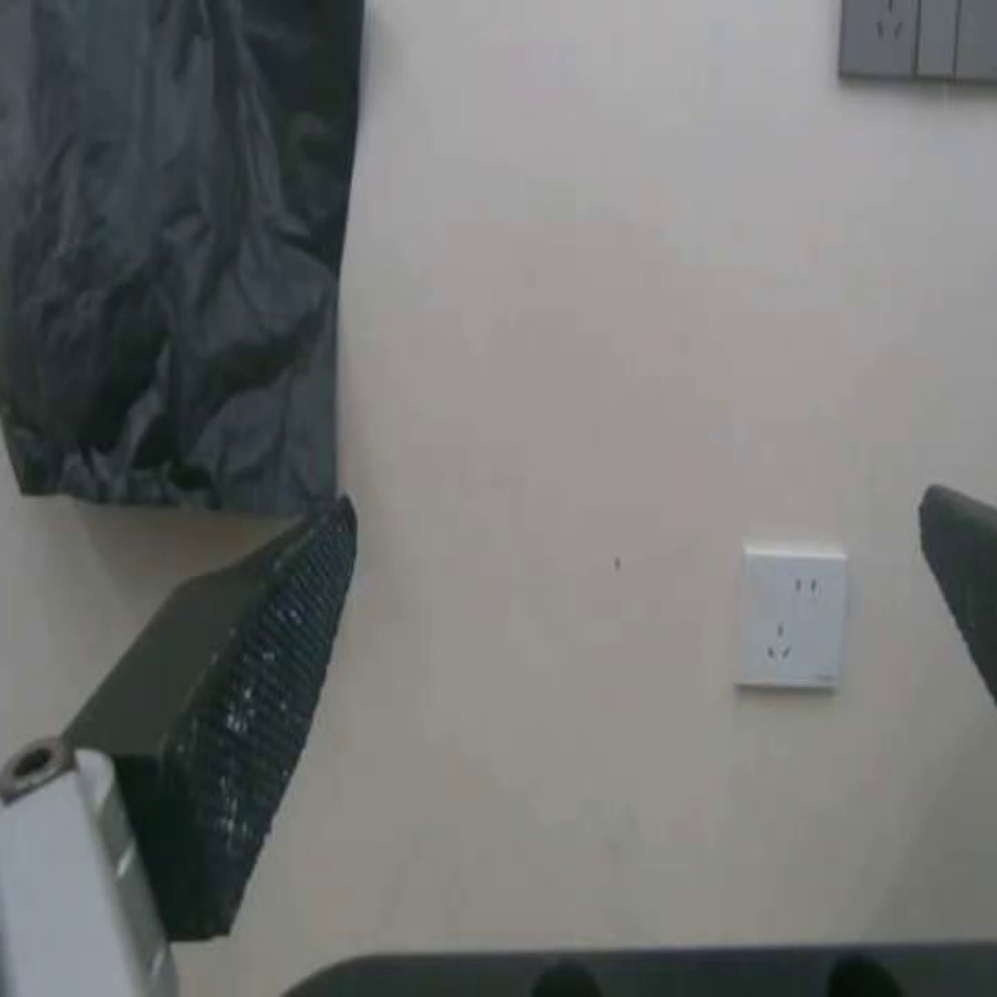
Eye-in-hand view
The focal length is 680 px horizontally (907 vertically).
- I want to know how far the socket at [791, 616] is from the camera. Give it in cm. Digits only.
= 58.6
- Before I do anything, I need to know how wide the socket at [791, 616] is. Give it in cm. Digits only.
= 9.6
